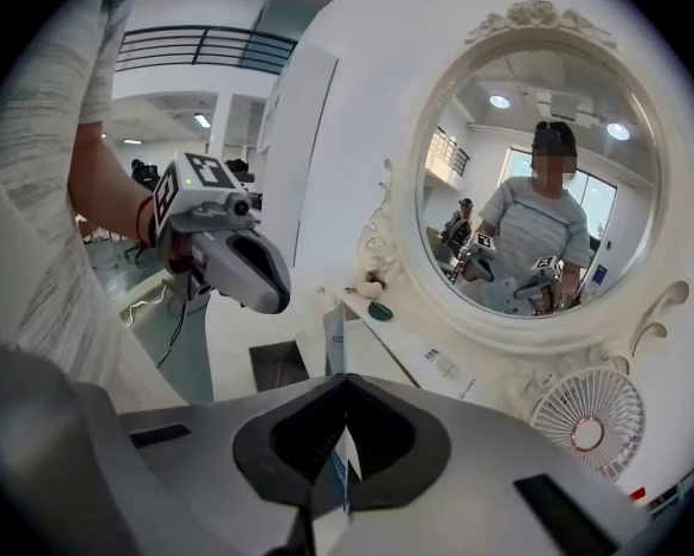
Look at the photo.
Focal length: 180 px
1. Estimate how far from the lens the surface at (479,315) is.
A. 26.4 cm
B. 53.7 cm
C. 13.0 cm
A
2. Pick the farther one: the surface at (425,328) or the surface at (188,299).
A. the surface at (425,328)
B. the surface at (188,299)
A
3. Distance of the surface at (392,135) from the lens?
A. 21.7 cm
B. 43.0 cm
C. 85.0 cm
B
